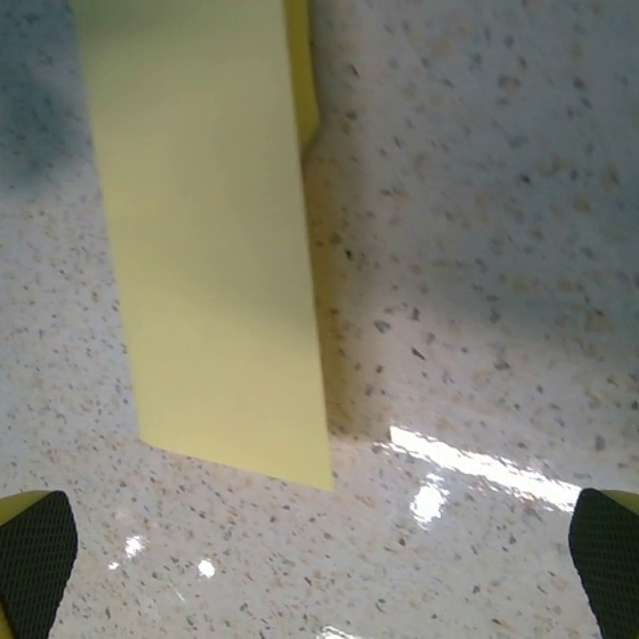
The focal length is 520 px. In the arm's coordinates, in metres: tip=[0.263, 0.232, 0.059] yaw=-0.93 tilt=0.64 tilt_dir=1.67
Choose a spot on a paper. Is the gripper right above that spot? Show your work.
Paper: at (207, 226)
Going straight down, the gripper lands at: (428, 432)
Gap right in the picture ≈ -0.067 m
Gap up in the picture ≈ 0.054 m
Picture right, in the arm's axes = (cos(yaw), sin(yaw)) = (cos(-0.93), sin(-0.93)) = (0.598, -0.802)
Picture up, in the arm's axes = (-sin(yaw), cos(yaw)) = (0.802, 0.598)
Move = gap right × picture right + gap up × picture up = -0.067 × (0.598, -0.802) + 0.054 × (0.802, 0.598) = (0.003, 0.086) m
Goal = tip + move = (0.263, 0.232) + (0.003, 0.086) = (0.266, 0.318) m
Distance to move = √(0.003² + 0.086²) = 0.086 m
Lined up (within 0.02 m)? 0.086 ≥ 0.02, so no
